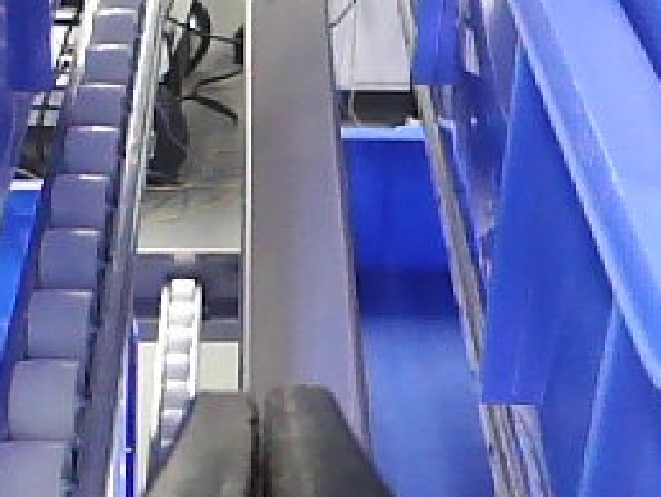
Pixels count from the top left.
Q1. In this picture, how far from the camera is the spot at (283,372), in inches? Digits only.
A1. 15.3

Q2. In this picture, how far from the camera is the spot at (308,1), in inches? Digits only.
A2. 23.5

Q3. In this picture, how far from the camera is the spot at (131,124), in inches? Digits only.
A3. 22.2

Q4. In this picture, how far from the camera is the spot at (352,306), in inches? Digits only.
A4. 16.5

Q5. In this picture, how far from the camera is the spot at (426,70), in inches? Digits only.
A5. 22.5

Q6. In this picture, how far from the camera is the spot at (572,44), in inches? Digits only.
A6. 10.3

